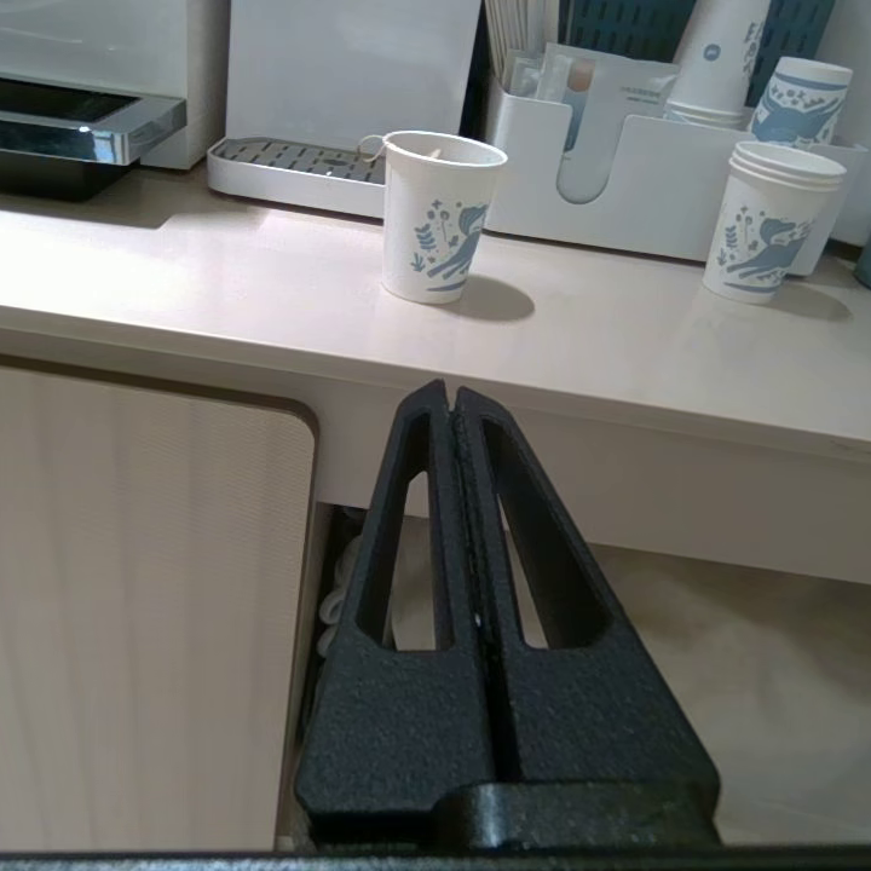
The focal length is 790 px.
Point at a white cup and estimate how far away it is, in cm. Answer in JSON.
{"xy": [444, 167], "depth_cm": 43.7}
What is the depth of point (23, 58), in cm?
59.5
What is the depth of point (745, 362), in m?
0.488
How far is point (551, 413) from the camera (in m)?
0.431
